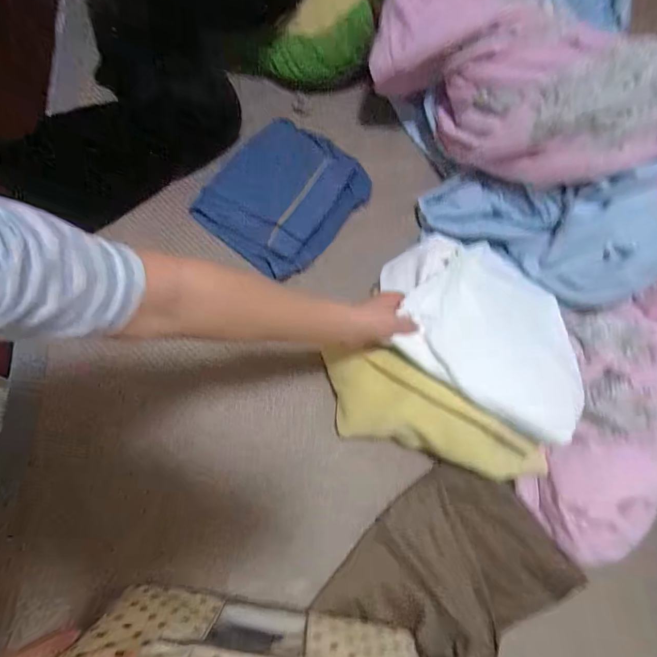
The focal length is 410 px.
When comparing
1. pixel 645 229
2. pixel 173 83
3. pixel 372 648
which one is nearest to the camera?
pixel 372 648

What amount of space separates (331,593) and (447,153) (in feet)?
2.391

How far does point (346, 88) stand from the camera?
80.6 cm

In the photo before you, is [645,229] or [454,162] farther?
[454,162]

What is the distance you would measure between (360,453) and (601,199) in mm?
497

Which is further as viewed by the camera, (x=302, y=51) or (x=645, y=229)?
(x=302, y=51)

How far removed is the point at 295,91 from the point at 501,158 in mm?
432

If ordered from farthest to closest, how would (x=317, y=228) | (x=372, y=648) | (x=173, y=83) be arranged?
(x=173, y=83) > (x=317, y=228) > (x=372, y=648)

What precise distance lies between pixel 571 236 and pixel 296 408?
0.476m

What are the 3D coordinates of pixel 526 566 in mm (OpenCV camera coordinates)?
(252, 308, 535)

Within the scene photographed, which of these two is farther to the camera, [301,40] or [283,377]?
[301,40]

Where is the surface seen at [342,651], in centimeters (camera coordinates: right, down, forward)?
(1.5, 36.7, 45.3)

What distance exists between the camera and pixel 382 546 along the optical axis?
1.954 ft

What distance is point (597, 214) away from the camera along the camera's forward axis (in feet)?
1.952

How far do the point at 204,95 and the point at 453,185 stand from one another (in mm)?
516

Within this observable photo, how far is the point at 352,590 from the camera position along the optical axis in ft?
1.861

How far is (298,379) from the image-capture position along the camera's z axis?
2.185ft

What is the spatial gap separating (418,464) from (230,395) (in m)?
0.313

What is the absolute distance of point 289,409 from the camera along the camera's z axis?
26.09 inches

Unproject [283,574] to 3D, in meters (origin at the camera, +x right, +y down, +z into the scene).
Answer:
(-0.066, 0.358, 0.580)

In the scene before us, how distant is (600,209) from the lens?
59.4 centimetres

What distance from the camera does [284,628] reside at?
1.636ft

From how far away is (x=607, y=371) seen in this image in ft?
1.990
